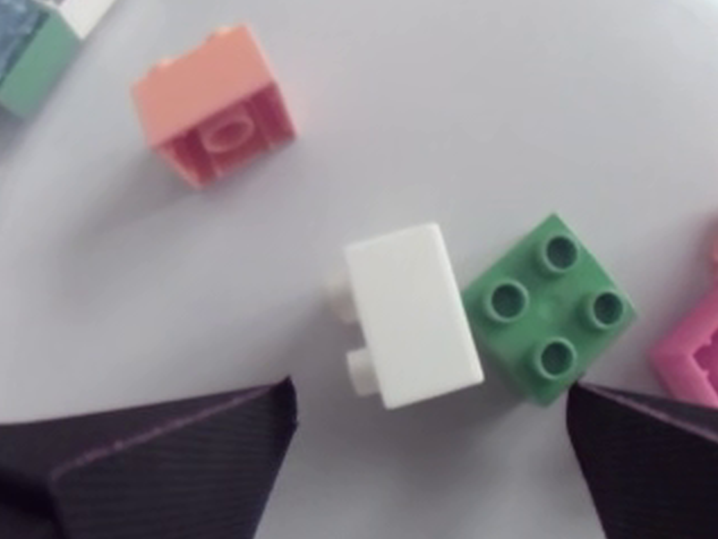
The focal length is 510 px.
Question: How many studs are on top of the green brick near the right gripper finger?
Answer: There are four studs on it.

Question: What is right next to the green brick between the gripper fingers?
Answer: A white brick

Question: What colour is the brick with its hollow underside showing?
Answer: Orange-pink

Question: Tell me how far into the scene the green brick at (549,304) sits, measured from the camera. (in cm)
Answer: 10.4

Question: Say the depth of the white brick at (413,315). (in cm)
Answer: 9.4

